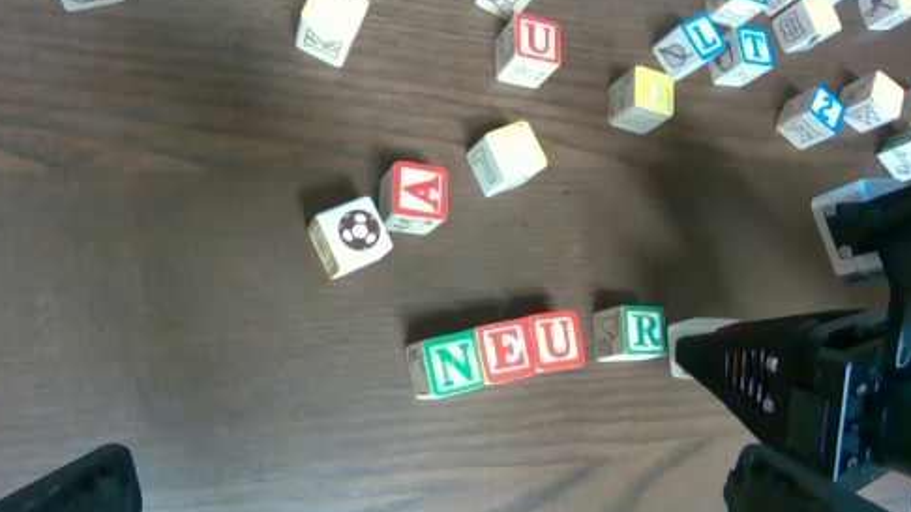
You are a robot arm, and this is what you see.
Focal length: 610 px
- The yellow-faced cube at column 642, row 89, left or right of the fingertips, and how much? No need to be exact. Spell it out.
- right by one hundred thirty-five millimetres
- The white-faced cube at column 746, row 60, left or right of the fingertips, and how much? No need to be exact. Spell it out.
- right by two hundred twenty-three millimetres
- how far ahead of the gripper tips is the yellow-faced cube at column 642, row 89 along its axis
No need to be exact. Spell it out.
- three hundred twenty-four millimetres
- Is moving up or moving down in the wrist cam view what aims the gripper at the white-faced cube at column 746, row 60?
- up
